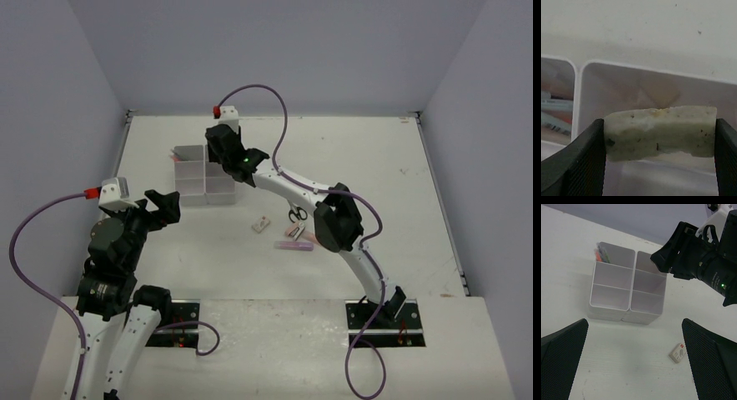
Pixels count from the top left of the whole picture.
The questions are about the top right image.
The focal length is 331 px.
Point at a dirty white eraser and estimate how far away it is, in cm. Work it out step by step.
Position in the image: (660, 131)
Opposite edges: (659, 109), (661, 154)
Size in the image = sqrt((661 - 659)^2 + (154 - 109)^2) = 45 px
True size: about 2.0 cm
Distance = focal length * true size / size in the image = 331 * 2.0 / 45 = 14.7 cm
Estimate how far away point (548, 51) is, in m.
0.341
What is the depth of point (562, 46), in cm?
34.0
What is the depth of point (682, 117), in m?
0.141
